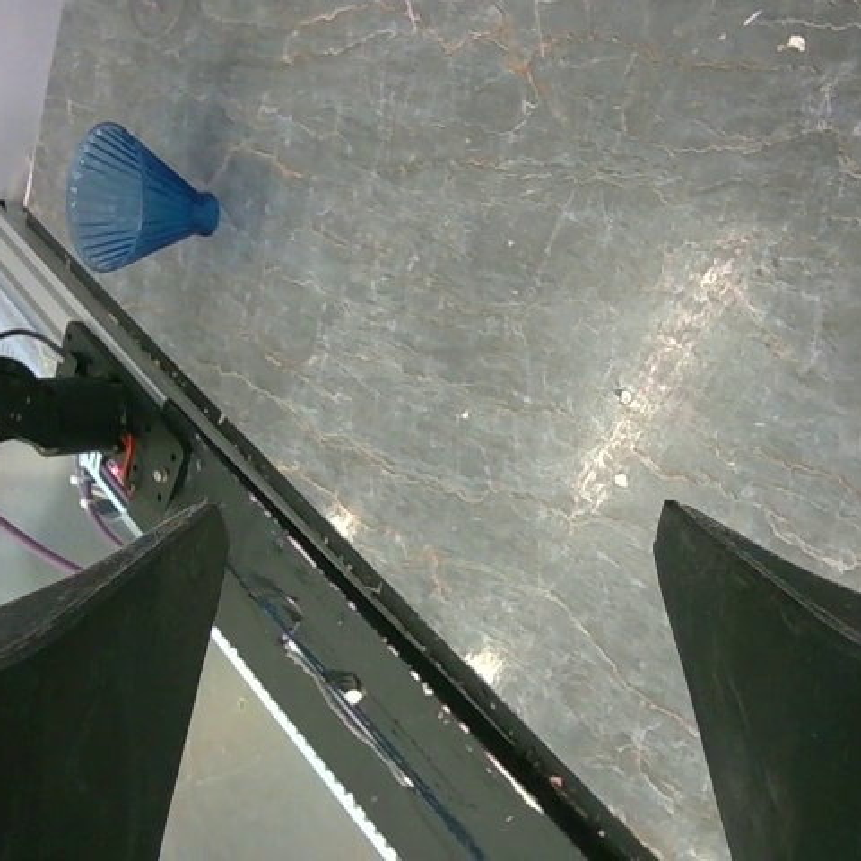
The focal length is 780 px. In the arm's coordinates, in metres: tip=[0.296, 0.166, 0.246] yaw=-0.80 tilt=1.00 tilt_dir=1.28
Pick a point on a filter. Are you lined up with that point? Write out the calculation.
Filter: pixel (137, 207)
Spot straight below the gripper: (767, 445)
Gap right in the picture ≈ -0.363 m
Gap up in the picture ≈ 0.142 m
Picture right, in the arm's axes = (cos(yaw), sin(yaw)) = (cos(-0.80), sin(-0.80)) = (0.697, -0.717)
Picture up, in the arm's axes = (-sin(yaw), cos(yaw)) = (0.717, 0.697)
Move = gap right × picture right + gap up × picture up = -0.363 × (0.697, -0.717) + 0.142 × (0.717, 0.697) = (-0.151, 0.359) m
Target = tip + move = (0.296, 0.166) + (-0.151, 0.359) = (0.145, 0.525) m
Distance to move = √((-0.151)² + 0.359²) = 0.389 m
Lined up (within 0.02 m)? 0.389 ≥ 0.02, so no
